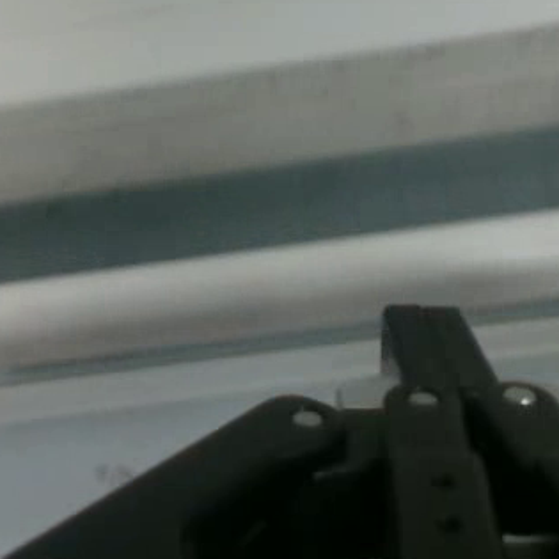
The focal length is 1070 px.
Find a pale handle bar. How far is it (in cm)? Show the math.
Location: (176, 302)
Edges: (254, 252), (265, 335)
Span in the image = √((265 - 254)² + (335 - 252)²) = 84 px
True span ≈ 2.1 cm
Distance from the camera = focal length × true span / span in the image = 1070 × 2.1 / 84 = 26.8 cm
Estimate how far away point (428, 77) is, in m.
0.264
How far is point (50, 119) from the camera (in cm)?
26.8
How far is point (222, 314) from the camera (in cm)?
25.1
